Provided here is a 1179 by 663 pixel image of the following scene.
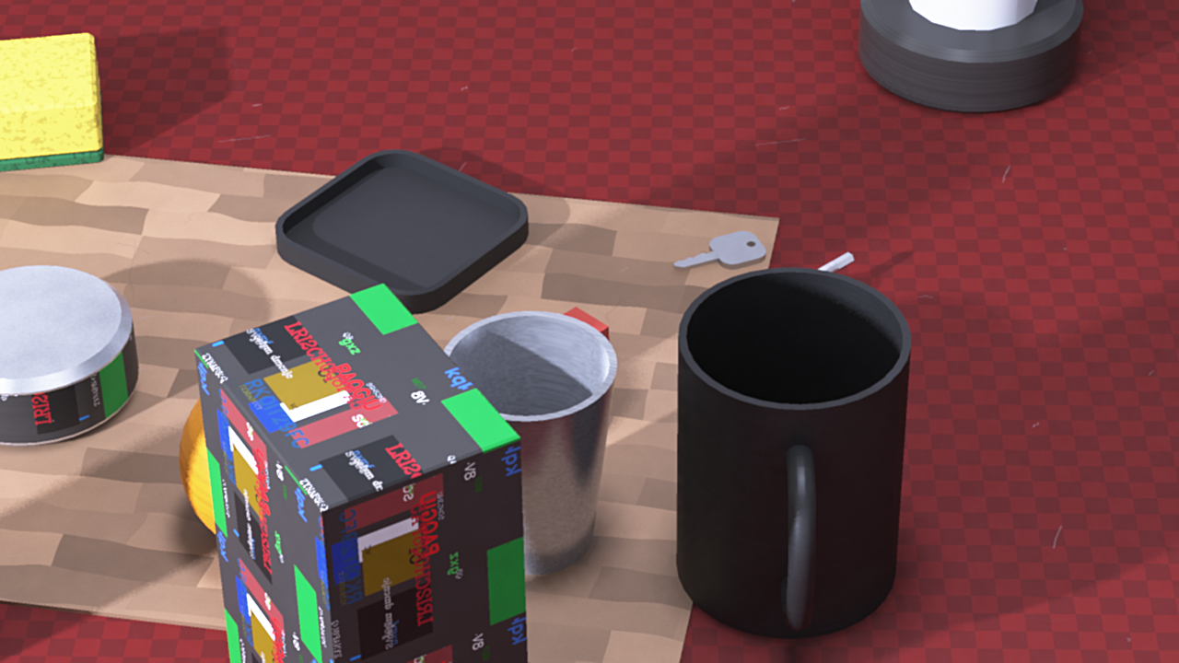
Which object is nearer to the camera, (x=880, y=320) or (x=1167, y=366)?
(x=880, y=320)

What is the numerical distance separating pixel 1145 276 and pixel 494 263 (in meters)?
0.28

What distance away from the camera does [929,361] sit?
4.196 ft

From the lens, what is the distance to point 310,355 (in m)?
1.01

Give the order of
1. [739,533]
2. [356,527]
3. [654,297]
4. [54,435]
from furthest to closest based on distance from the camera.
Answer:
1. [654,297]
2. [54,435]
3. [739,533]
4. [356,527]

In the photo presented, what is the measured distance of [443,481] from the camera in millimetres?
966

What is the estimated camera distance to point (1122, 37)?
147.9 centimetres

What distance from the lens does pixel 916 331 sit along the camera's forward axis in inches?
50.99

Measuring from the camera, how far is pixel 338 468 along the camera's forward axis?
3.153ft

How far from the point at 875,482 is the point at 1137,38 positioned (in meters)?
0.45

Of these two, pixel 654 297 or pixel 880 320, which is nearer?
pixel 880 320

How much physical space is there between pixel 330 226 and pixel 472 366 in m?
0.21

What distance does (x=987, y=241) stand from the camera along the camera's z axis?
1.35 meters

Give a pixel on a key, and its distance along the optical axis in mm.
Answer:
[729,252], 1334 mm

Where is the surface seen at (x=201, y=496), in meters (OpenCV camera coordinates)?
(-0.147, 0.063, 1.153)

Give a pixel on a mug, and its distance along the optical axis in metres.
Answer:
(790, 471), 1.074 metres

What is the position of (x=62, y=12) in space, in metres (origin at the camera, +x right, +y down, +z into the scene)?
(-0.262, -0.159, 1.509)

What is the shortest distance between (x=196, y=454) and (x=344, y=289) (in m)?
0.18

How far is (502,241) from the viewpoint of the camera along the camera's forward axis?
52.36 inches
